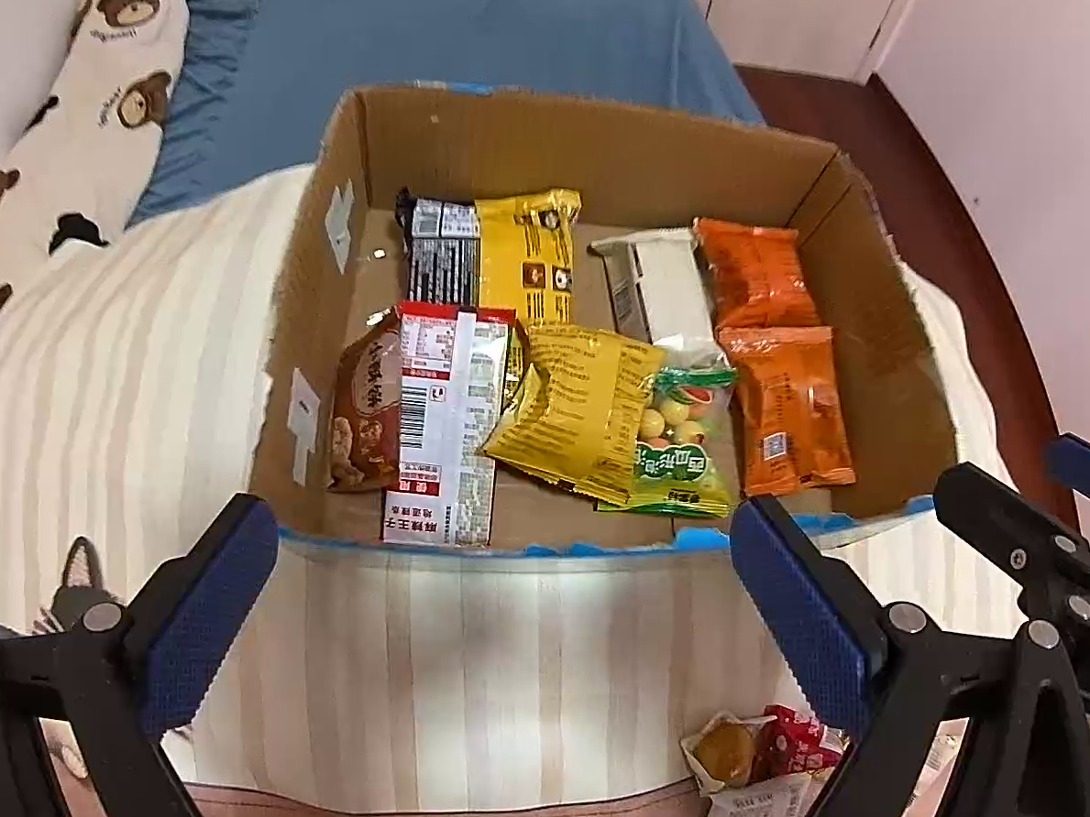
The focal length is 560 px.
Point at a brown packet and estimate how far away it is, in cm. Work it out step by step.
Position in the image: (366, 414)
Opposite edges: (361, 492), (367, 332)
Size in the image = sqrt((367 - 361)**2 + (492 - 332)**2) = 160 px
Real size ~ 7.9 cm
Distance = focal length * real size / size in the image = 560 * 7.9 / 160 = 27.6 cm
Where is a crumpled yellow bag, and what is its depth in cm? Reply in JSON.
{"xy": [577, 414], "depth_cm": 25.4}
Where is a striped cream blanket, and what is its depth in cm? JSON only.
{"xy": [114, 409], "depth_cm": 27.3}
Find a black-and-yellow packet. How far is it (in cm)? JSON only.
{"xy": [499, 258], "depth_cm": 30.1}
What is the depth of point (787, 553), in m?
0.080
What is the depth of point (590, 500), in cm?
28.0
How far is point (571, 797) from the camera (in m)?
0.217
